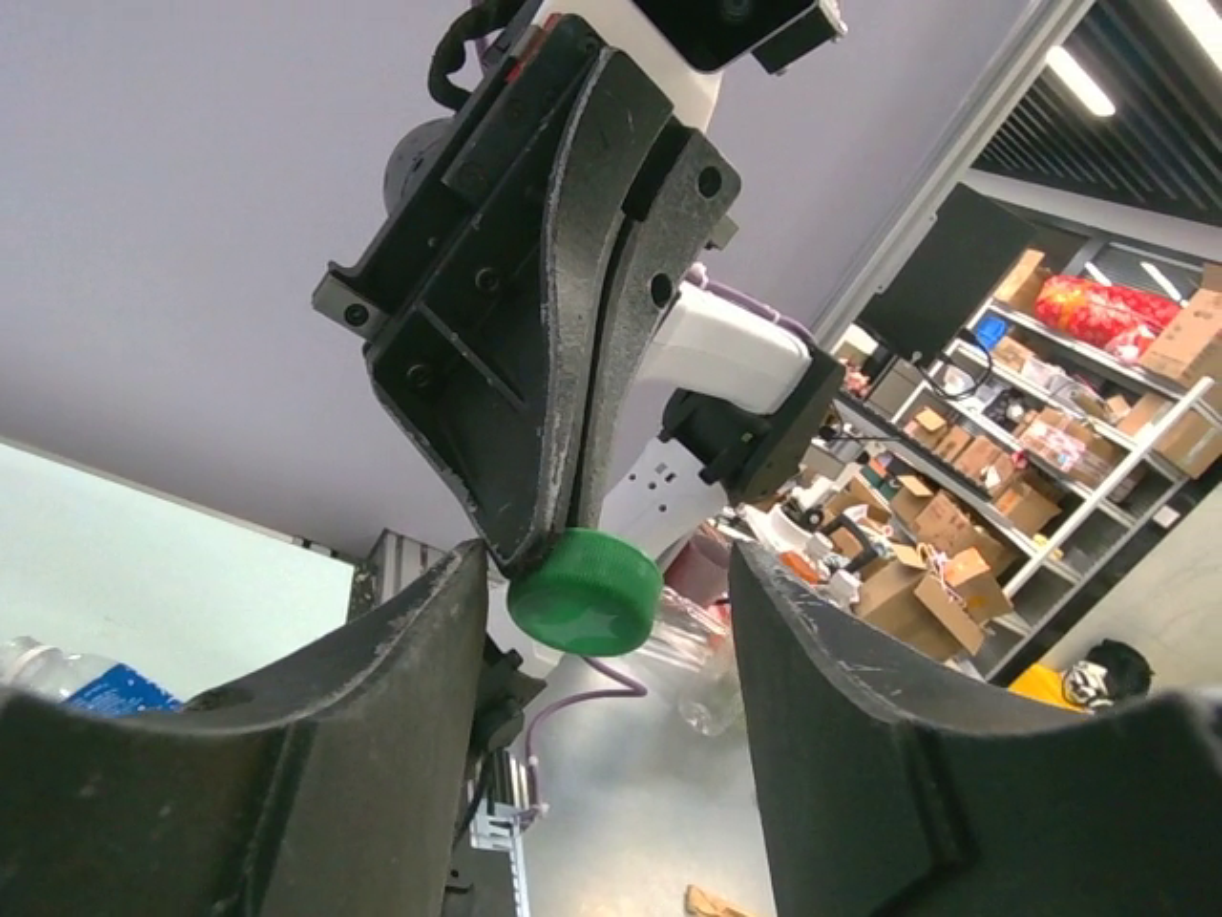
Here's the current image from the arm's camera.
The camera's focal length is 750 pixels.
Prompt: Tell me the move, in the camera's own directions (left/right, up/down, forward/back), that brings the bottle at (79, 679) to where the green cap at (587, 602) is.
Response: right 32.3 centimetres / up 10.6 centimetres / back 31.5 centimetres

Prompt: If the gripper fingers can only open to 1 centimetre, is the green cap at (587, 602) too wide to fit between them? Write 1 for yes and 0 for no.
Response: 1

